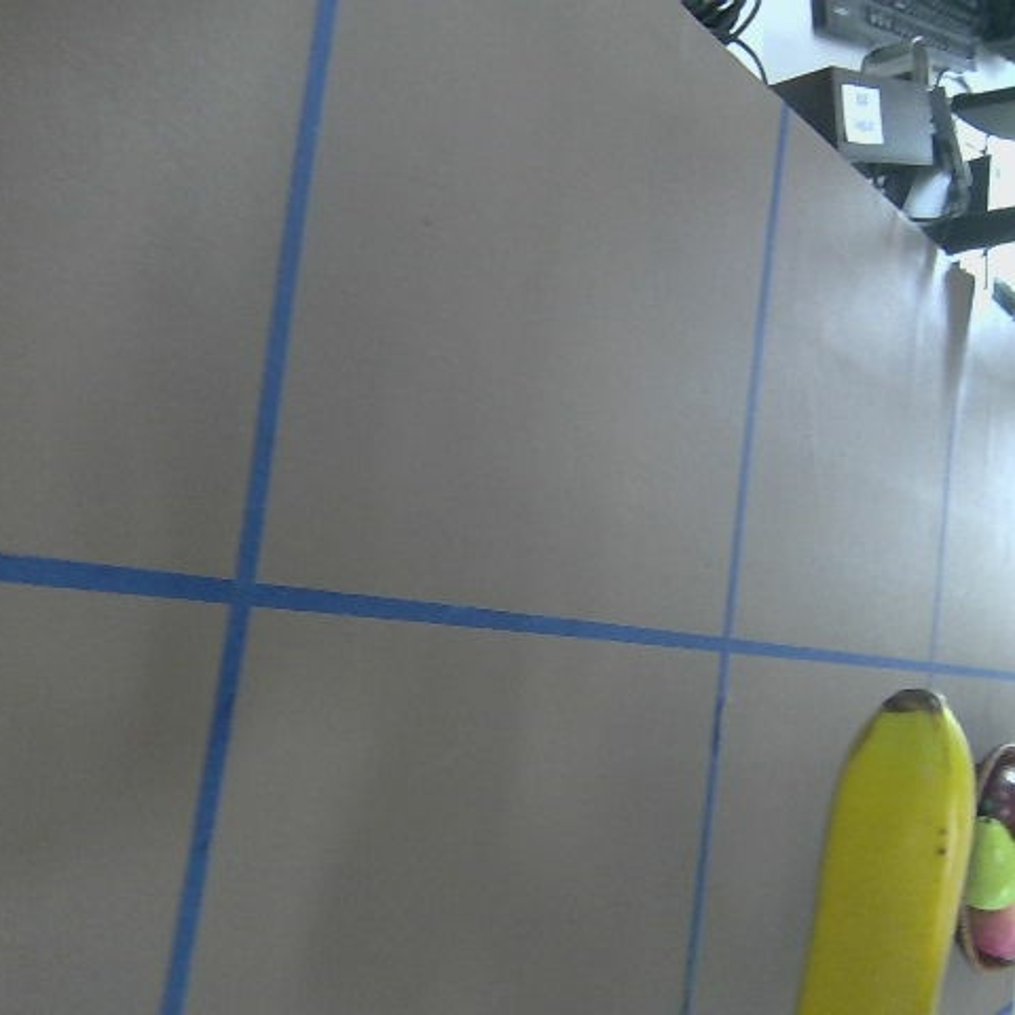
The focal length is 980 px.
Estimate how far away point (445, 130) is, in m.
0.481
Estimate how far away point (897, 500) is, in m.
0.894
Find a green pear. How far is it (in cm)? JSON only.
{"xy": [999, 868], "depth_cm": 92.6}
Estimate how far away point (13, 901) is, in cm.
34.0
